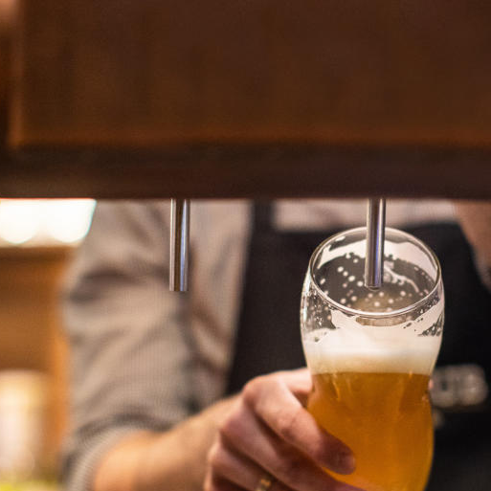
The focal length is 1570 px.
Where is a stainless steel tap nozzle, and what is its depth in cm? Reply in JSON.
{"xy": [179, 242], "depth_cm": 80.4}
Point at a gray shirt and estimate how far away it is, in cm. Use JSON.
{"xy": [200, 324], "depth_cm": 128.5}
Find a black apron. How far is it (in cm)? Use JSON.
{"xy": [470, 458], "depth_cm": 130.6}
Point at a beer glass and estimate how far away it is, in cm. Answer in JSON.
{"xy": [375, 364], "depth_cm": 89.7}
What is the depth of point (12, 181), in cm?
75.6
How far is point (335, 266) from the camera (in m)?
0.912
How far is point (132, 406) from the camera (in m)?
1.259
